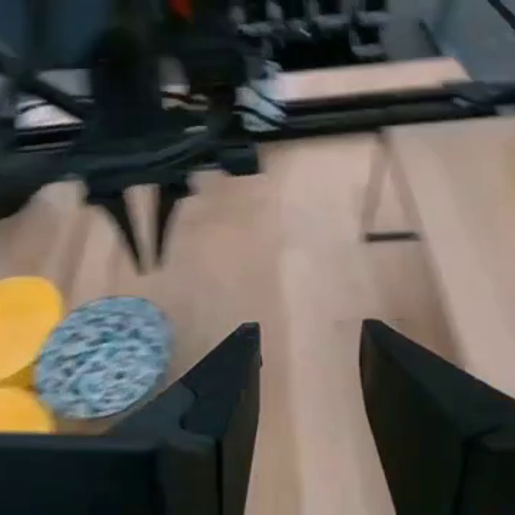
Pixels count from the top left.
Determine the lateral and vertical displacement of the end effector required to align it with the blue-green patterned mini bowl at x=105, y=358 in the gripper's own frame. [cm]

16.0 cm left, then 18.4 cm down.

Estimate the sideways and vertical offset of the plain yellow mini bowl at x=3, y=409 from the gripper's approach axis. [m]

0.237 m left, then 0.206 m down.

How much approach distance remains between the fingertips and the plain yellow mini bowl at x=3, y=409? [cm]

Around 22.8 cm.

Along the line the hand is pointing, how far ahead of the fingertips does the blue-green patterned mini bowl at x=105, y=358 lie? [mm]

Around 277 mm.

